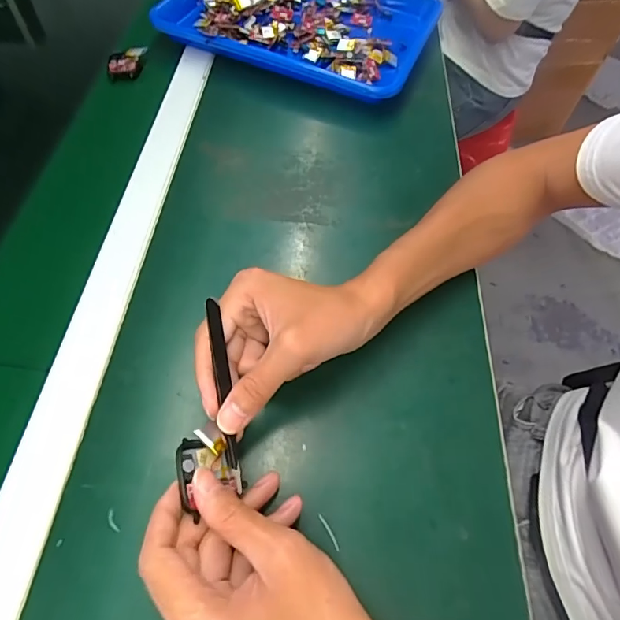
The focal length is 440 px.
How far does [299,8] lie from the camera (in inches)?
22.03

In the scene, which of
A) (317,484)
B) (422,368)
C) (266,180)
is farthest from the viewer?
(266,180)

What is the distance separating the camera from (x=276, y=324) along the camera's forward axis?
0.931 feet

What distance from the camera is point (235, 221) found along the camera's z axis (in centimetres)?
41.4

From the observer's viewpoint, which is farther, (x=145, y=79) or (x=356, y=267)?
(x=145, y=79)

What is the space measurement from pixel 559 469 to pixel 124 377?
40.6 centimetres

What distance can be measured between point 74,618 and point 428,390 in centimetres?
27.0

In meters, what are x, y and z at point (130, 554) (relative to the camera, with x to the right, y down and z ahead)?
(-0.112, 0.150, 0.285)

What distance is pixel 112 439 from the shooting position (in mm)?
309

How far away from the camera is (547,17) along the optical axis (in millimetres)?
749

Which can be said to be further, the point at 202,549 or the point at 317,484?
the point at 317,484

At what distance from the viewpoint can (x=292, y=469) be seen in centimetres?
31.4

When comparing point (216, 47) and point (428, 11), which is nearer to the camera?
point (216, 47)

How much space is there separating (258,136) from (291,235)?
0.466ft

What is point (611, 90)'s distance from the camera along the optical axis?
1.578 metres

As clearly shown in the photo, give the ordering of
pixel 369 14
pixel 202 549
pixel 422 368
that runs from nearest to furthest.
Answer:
1. pixel 202 549
2. pixel 422 368
3. pixel 369 14

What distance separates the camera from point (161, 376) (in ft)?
1.101

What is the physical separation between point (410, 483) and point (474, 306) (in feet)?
0.515

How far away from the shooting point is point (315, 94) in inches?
20.53

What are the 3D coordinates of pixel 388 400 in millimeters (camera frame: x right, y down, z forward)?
(58, 66, 342)

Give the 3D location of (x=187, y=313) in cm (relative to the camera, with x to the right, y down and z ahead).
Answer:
(-10.3, 0.2, 36.4)

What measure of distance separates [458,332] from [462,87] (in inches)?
26.03

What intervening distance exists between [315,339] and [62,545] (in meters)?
0.203
